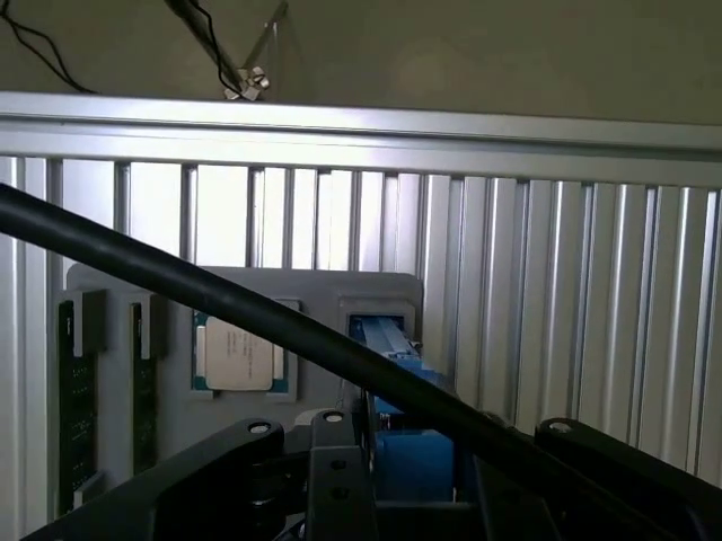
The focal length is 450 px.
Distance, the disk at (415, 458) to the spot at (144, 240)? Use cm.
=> 21.7
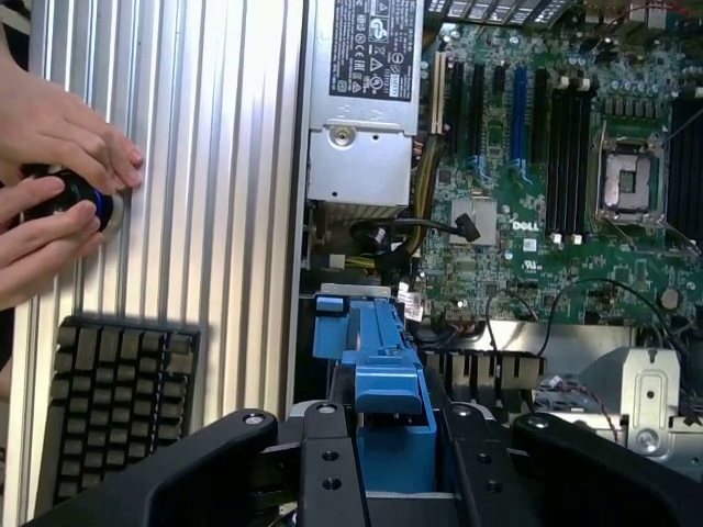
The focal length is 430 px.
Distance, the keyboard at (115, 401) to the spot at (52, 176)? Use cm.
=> 20.4
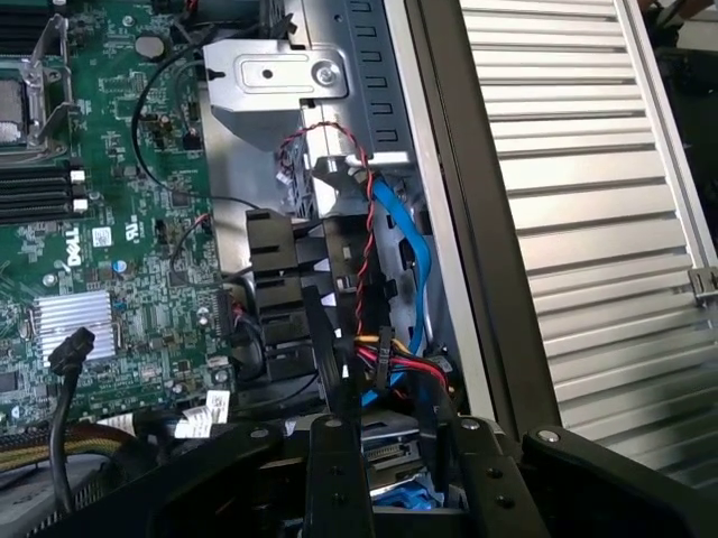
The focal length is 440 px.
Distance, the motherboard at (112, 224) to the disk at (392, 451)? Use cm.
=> 24.6
